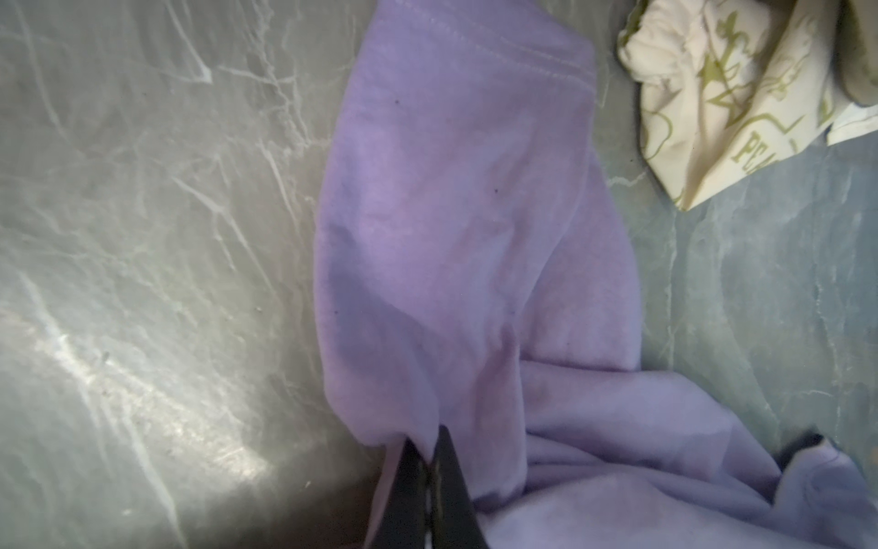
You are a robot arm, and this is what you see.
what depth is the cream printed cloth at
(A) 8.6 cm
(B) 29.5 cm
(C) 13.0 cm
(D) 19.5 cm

(C) 13.0 cm

